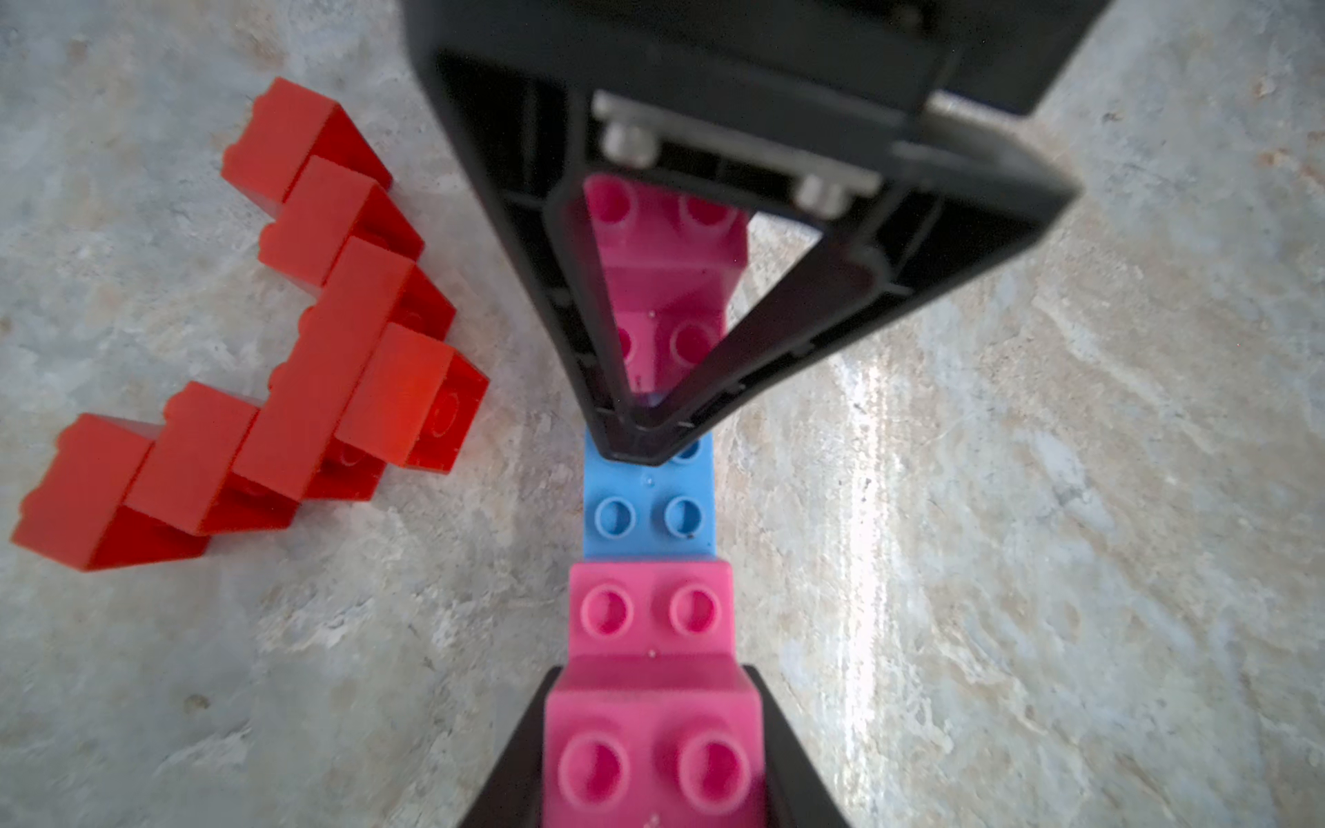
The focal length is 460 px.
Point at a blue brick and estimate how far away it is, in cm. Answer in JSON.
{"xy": [646, 507], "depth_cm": 10.4}
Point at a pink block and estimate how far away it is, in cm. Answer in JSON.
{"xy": [655, 726], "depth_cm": 6.7}
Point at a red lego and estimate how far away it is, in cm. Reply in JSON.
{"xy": [301, 125], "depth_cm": 12.7}
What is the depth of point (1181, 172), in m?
0.173
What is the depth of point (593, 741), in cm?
6.5
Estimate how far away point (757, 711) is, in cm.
6.7
